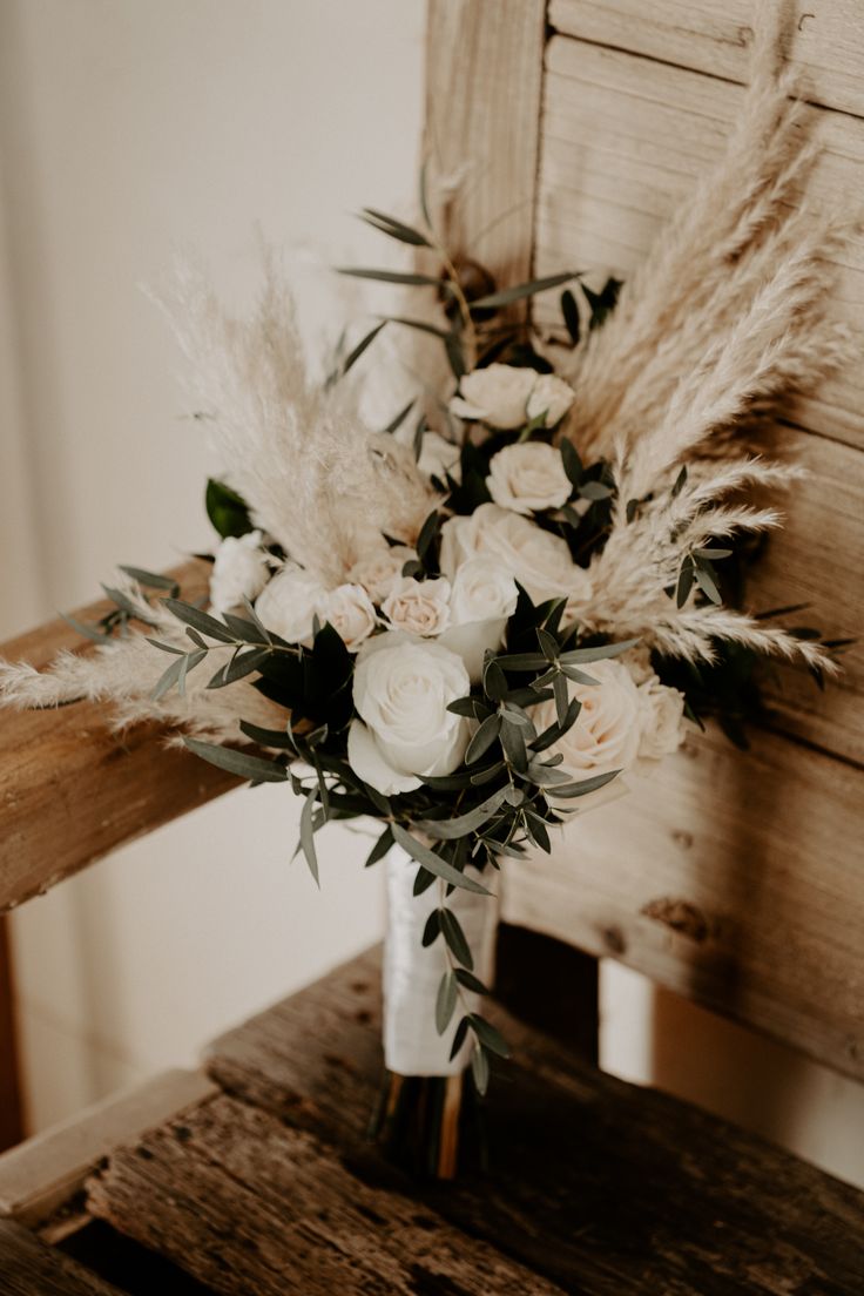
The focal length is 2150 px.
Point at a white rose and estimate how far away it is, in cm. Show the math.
Position in the image: (405, 711)
Edges: (398, 792), (412, 636)
Size in pixels = √((412 − 398)² + (792 − 636)²) = 157 px
Real size ≈ 6.2 cm
Distance = focal length × real size ÷ size in pixels = 2150 × 6.2 ÷ 157 = 84.9 cm
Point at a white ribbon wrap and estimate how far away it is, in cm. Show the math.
Position in the image: (427, 971)
Edges: (412, 859), (420, 1074)
Size in pixels = √((420 − 412)² + (1074 − 859)²) = 215 px
Real size ≈ 10.0 cm
Distance = focal length × real size ÷ size in pixels = 2150 × 10.0 ÷ 215 = 100.0 cm
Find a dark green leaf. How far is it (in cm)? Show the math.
Position in the image: (524, 290)
Edges: (472, 308), (580, 272)
Size in pixels = √((580 − 472)² + (308 − 272)²) = 114 px
Real size ≈ 5.2 cm
Distance = focal length × real size ÷ size in pixels = 2150 × 5.2 ÷ 114 = 98.1 cm
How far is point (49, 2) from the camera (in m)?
1.299
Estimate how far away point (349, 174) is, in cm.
120.3
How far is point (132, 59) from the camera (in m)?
1.275
